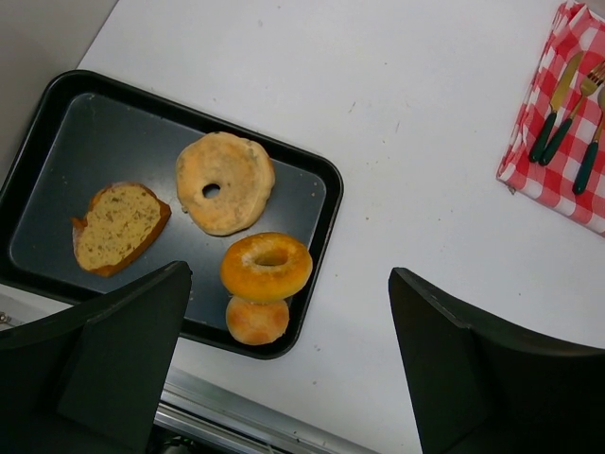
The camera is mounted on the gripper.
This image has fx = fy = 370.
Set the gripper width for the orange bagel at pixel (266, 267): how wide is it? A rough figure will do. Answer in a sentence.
The orange bagel at pixel (266, 267) measures 9cm across.
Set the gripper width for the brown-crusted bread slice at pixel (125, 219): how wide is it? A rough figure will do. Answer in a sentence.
The brown-crusted bread slice at pixel (125, 219) measures 7cm across.
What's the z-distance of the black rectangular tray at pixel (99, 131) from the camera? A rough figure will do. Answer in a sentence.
The photo places the black rectangular tray at pixel (99, 131) at a depth of 41cm.
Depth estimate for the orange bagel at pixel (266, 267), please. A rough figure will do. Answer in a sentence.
The orange bagel at pixel (266, 267) sits 38cm from the camera.
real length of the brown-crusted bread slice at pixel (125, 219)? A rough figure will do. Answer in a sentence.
At its longest, the brown-crusted bread slice at pixel (125, 219) measures roughly 10cm.
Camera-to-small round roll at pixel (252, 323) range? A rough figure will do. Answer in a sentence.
The camera depth at the small round roll at pixel (252, 323) is 39cm.
